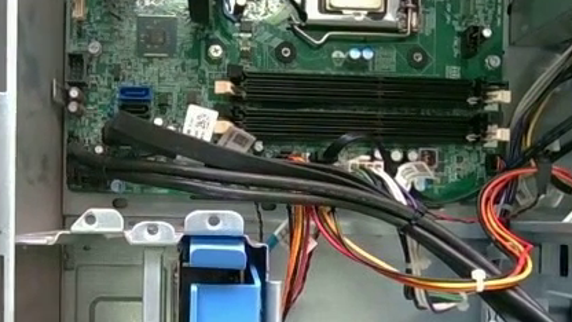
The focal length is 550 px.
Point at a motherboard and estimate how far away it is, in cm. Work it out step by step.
Location: (271, 24)
Opposite edges: (66, 41), (502, 45)
Apparent size = sqrt((502 - 66)**2 + (45 - 41)**2) = 436 px
Real size ~ 24.5 cm
Distance = focal length * real size / apparent size = 550 * 24.5 / 436 = 30.9 cm
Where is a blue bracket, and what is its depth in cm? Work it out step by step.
Location: (223, 311)
Opposite edges: (190, 304), (260, 304)
Apparent size = 260 - 190 = 70 px
Real size ~ 2.1 cm
Distance = focal length * real size / apparent size = 550 * 2.1 / 70 = 16.5 cm
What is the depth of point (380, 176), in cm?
26.8
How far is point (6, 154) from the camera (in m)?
0.147
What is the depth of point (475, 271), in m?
0.222
